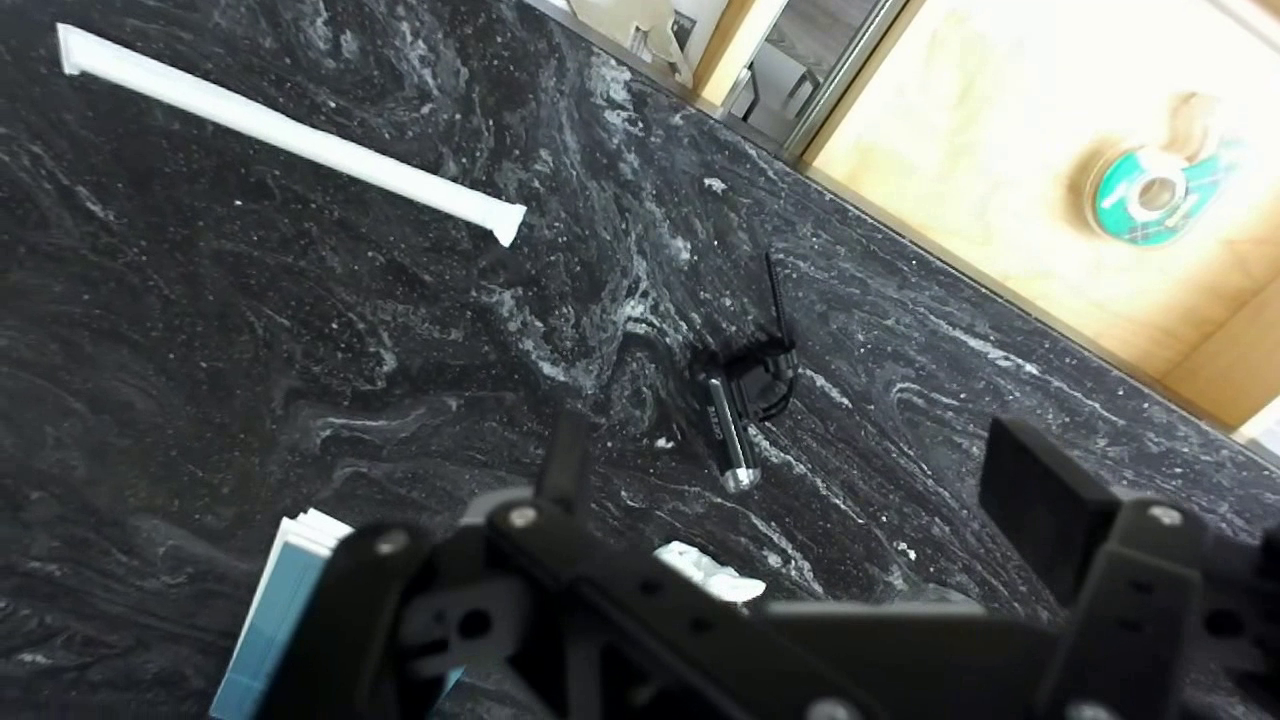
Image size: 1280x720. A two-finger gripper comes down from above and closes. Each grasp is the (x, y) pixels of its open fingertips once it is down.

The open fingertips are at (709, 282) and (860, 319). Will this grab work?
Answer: No

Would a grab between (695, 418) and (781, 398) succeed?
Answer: Yes

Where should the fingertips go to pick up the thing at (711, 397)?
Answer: [[700, 433], [815, 367]]

